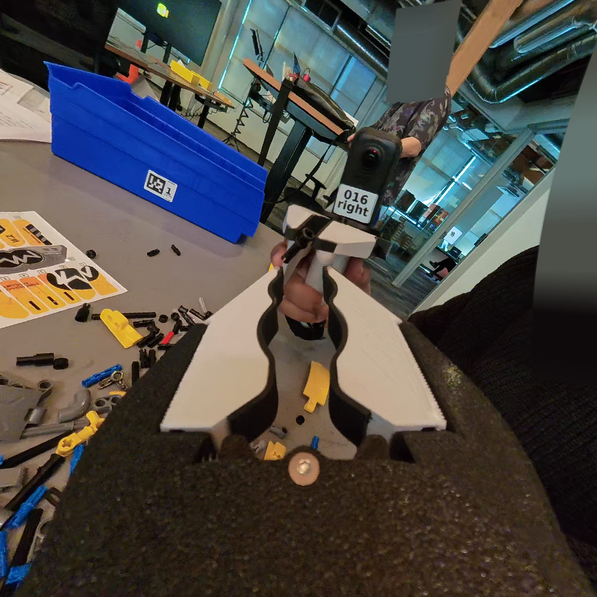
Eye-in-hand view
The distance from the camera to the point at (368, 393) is 2.8 inches.
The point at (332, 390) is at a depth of 2.9 inches.
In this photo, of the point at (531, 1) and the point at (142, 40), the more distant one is the point at (142, 40).
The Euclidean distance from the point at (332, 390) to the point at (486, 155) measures 252.3 inches.
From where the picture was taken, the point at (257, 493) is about 1.9 inches away.
